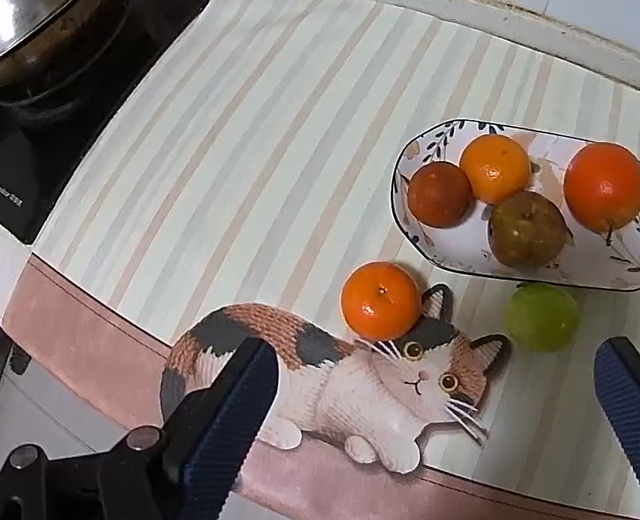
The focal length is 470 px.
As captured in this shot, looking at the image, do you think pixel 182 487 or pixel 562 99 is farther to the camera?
pixel 562 99

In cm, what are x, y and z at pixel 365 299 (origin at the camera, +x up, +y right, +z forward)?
(-2.9, 3.3, 34.8)

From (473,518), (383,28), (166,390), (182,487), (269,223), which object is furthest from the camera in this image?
(383,28)

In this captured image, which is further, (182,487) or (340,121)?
(340,121)

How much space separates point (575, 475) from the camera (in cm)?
31.4

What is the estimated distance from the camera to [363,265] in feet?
1.198

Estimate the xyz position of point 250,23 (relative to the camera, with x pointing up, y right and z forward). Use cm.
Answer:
(29.1, -10.1, 53.4)

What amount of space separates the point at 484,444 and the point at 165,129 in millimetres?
444

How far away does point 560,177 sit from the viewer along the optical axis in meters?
0.401

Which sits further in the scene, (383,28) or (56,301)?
(383,28)

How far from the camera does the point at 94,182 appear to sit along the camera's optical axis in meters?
0.476

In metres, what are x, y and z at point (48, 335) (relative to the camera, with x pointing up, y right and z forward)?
(-0.082, -0.286, 0.421)

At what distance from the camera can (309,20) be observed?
0.524 meters

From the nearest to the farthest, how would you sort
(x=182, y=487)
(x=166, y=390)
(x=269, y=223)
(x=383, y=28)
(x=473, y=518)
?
1. (x=182, y=487)
2. (x=473, y=518)
3. (x=166, y=390)
4. (x=269, y=223)
5. (x=383, y=28)

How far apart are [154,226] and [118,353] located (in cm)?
12.9

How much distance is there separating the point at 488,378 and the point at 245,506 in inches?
36.22

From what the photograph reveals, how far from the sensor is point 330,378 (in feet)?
1.229

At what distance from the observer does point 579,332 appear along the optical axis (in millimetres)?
355

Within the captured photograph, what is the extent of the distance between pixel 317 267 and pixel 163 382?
0.174 metres

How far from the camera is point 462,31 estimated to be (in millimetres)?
493

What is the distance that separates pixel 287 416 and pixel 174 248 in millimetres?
187

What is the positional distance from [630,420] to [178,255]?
0.406 meters

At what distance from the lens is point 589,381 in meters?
0.340
